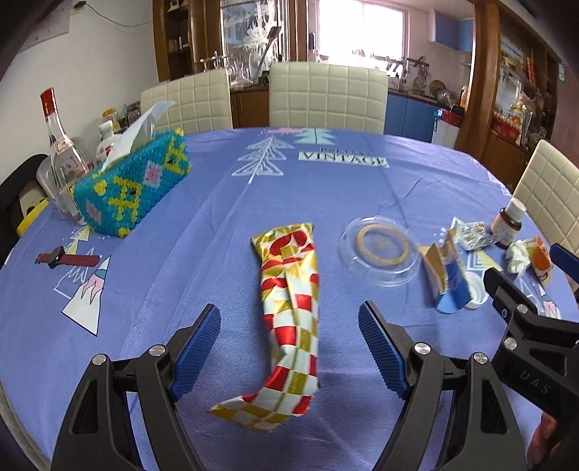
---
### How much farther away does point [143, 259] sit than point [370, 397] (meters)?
roughly 0.10 m

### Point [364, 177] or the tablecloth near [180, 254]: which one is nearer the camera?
the tablecloth near [180, 254]

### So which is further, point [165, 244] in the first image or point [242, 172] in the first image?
point [242, 172] in the first image

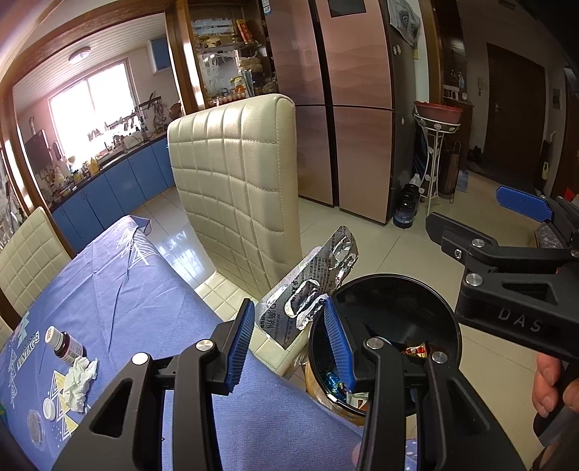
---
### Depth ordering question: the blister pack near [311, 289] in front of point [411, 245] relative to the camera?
yes

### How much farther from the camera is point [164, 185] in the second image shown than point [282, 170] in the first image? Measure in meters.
2.39 m

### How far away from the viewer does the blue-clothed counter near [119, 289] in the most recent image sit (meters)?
roughly 0.29 m

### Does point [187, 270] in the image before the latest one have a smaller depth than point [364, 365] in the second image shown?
no

